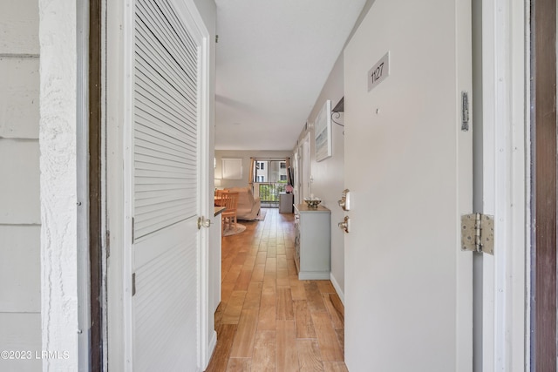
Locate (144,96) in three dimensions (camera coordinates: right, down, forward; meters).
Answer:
(-0.45, -0.30, 0.74)

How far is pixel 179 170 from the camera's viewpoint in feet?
3.38

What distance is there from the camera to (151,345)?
77 cm

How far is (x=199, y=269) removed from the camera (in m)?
1.27

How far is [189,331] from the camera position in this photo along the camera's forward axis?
1.13 meters

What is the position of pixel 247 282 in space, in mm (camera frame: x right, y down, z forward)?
(-356, 1082, 2492)

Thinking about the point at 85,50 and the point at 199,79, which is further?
the point at 199,79

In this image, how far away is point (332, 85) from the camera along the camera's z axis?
2.47 meters

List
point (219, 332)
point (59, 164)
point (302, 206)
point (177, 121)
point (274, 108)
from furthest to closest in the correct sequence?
point (274, 108) > point (302, 206) > point (219, 332) > point (177, 121) > point (59, 164)

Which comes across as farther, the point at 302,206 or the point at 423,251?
the point at 302,206

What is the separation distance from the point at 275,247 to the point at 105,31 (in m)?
3.64

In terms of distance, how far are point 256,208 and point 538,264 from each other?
605 centimetres

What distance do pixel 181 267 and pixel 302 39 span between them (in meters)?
1.94

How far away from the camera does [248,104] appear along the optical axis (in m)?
3.64

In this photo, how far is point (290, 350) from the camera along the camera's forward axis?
1.48 metres

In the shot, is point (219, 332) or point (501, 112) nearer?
point (501, 112)

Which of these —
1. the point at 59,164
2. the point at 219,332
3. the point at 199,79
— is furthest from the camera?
the point at 219,332

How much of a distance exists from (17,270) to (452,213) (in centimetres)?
104

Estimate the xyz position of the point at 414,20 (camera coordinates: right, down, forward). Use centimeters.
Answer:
(45, -54, 73)

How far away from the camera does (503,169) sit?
53cm

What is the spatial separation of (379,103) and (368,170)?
0.96ft

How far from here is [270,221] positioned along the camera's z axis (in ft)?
21.0

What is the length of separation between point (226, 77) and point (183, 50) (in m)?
1.75
